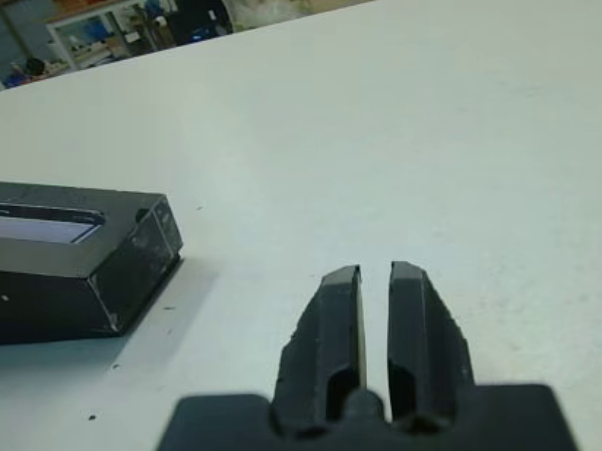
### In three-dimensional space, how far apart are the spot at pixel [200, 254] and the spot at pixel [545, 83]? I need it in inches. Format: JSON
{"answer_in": 8.5}

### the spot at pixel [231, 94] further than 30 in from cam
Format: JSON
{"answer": false}

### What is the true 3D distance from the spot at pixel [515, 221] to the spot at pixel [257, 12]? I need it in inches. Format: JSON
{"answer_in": 104.0}

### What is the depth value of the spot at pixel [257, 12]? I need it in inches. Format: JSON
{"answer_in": 100.0}

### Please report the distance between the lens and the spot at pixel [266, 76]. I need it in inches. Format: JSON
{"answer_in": 17.5}

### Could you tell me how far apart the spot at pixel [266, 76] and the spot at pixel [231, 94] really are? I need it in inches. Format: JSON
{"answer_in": 1.6}

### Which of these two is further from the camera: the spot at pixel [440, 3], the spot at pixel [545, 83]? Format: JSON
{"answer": "spot at pixel [440, 3]"}

